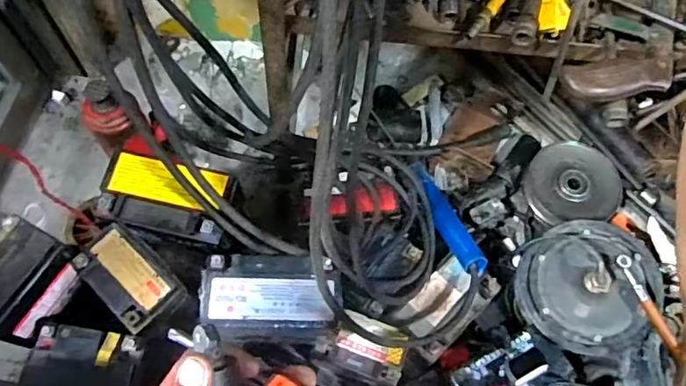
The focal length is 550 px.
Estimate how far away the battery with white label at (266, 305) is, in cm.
63.8
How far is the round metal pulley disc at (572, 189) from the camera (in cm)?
83.7
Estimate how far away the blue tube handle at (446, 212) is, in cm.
78.7
